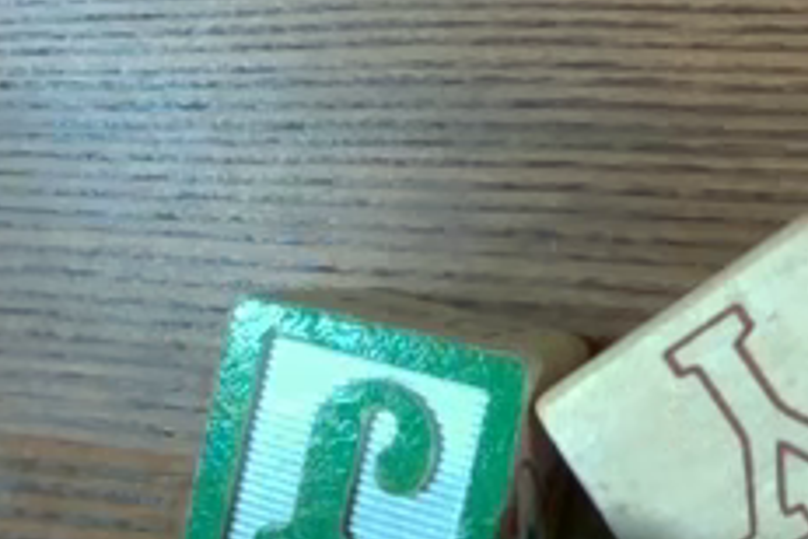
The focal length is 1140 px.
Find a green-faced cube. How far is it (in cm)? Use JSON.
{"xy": [365, 425], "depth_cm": 10.4}
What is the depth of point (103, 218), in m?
0.145
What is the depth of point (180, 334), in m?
0.142
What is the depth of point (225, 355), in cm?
10.7
